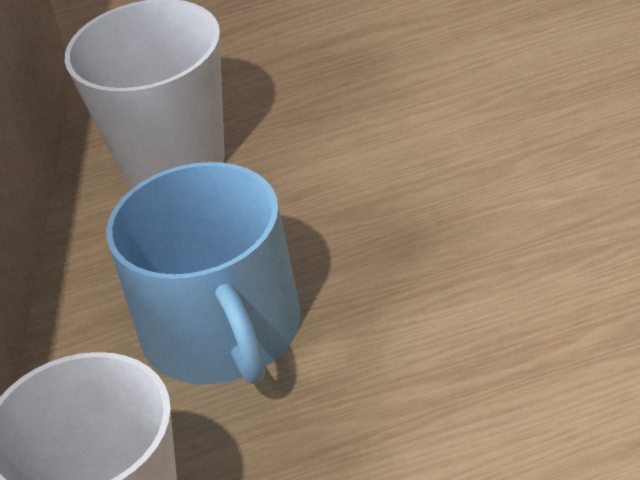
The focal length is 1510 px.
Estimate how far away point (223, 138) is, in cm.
92.1
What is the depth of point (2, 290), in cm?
80.5
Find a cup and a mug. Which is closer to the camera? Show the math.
Cup: at (158, 110), depth ≈ 85.6 cm
Mug: at (215, 300), depth ≈ 75.2 cm
Comparison: 75.2 < 85.6
Closer to the camera: mug
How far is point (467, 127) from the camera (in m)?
0.92
